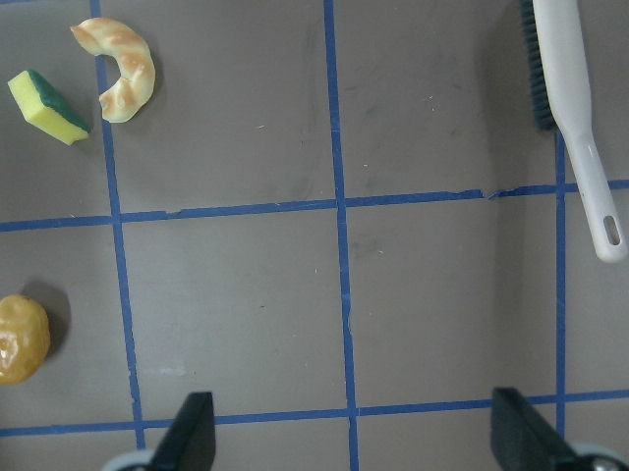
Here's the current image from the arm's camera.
Actual length of the brush handle at (610, 244), please. Use cm. Use a full sentence. The estimate for the length of the brush handle at (610, 244) is 12 centimeters.
How far back from the lens is the brush handle at (610, 244), in cm? Use a full sentence. The camera is separated from the brush handle at (610, 244) by 41 centimeters.
